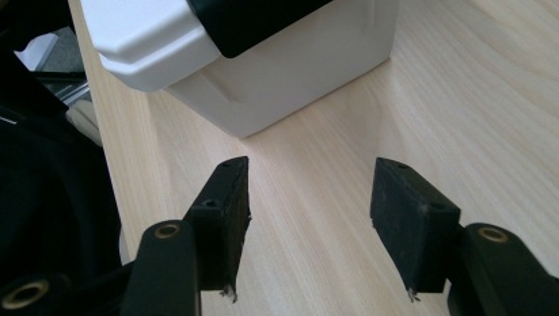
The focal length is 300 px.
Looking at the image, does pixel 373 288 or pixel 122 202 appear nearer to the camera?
pixel 373 288

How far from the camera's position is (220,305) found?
0.761ft

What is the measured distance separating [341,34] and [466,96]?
113 mm

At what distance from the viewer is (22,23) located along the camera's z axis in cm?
43.0

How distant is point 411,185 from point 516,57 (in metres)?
0.218

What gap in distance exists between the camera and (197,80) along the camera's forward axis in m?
0.169

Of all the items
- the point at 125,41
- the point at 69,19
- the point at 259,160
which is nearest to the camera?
the point at 125,41

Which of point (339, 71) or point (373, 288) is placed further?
point (339, 71)

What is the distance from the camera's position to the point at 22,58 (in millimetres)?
1441

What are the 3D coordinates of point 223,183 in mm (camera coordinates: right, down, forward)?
(-16, 8, 86)

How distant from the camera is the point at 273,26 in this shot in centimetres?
13.8

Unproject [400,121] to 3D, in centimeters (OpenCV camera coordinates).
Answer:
(9.6, -2.9, 23.2)

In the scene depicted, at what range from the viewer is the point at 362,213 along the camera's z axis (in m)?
0.221

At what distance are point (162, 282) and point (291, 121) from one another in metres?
0.215

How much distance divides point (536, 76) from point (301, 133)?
0.178 m

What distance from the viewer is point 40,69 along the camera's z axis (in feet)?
4.560

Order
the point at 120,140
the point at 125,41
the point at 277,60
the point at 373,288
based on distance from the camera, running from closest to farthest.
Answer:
the point at 125,41 < the point at 277,60 < the point at 373,288 < the point at 120,140

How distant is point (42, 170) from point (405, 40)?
1.335 feet

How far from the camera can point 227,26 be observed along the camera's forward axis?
0.435ft

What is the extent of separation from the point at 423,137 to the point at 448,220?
0.566 feet

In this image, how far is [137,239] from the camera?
0.270m

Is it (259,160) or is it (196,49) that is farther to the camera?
(259,160)

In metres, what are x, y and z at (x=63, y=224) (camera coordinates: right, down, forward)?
(-0.242, 0.075, 0.328)
